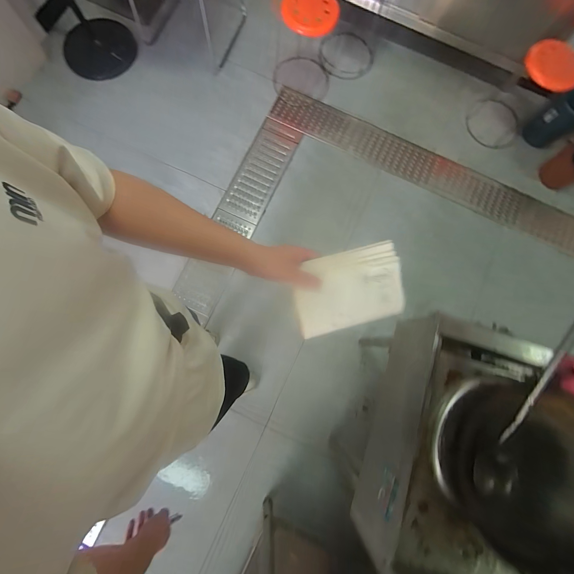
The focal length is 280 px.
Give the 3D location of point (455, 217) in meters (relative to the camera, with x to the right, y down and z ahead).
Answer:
(1.032, -0.427, 1.707)

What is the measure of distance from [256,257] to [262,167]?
136.9cm

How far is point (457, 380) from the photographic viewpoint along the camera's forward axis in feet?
2.42

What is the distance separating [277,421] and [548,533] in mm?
1090

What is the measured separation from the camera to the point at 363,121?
1.79m

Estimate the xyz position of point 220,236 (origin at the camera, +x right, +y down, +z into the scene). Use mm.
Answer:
(-110, -83, 456)

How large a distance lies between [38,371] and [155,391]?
0.11 m

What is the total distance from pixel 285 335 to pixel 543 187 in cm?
193.0

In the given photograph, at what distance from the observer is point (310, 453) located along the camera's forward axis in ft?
4.56

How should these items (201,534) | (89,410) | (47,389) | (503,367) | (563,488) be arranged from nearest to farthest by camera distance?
(47,389)
(89,410)
(563,488)
(503,367)
(201,534)

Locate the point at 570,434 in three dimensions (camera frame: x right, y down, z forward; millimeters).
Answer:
(659, 344, 652)

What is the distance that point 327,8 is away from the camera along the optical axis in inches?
54.51

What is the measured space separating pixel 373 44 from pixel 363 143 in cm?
81.9

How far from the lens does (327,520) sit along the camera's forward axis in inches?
48.30

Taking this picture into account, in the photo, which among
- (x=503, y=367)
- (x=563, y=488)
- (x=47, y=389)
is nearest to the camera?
(x=47, y=389)

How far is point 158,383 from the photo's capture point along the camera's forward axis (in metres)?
0.29

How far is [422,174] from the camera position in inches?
68.34

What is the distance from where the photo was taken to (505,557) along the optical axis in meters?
0.57

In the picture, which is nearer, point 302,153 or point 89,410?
point 89,410

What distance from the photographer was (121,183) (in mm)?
390

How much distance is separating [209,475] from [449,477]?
1.25m

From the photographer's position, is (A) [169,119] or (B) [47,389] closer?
(B) [47,389]

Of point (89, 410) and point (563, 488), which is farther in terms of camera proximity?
point (563, 488)
